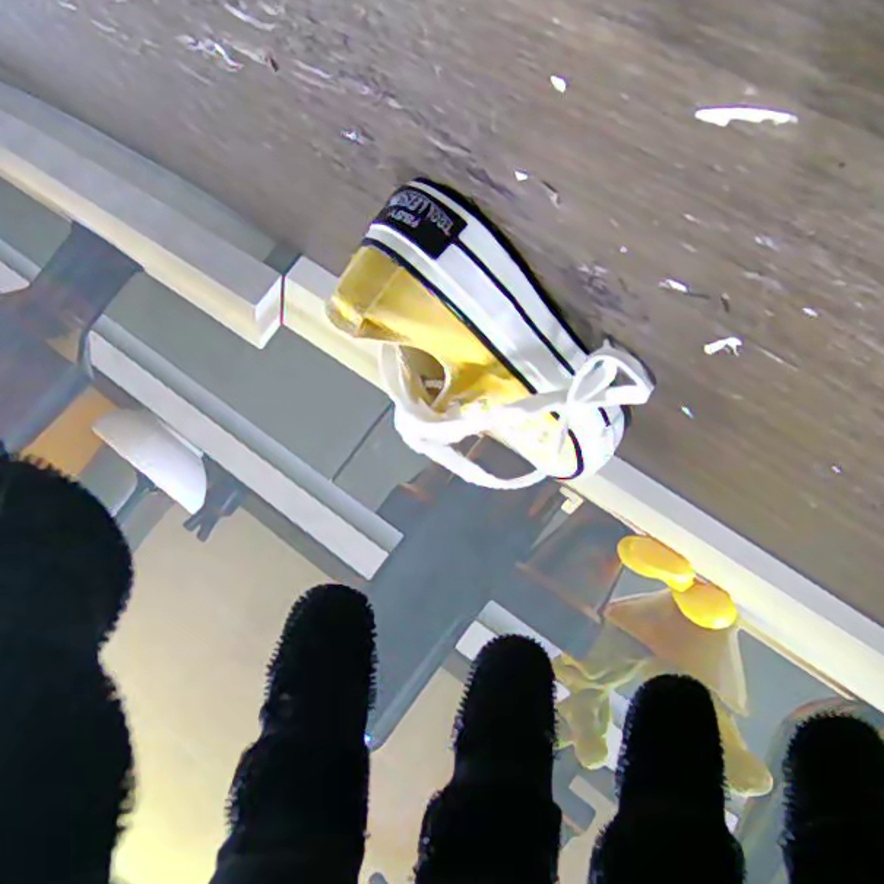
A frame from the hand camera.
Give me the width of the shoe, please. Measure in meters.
0.094 m

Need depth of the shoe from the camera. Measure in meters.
0.362 m

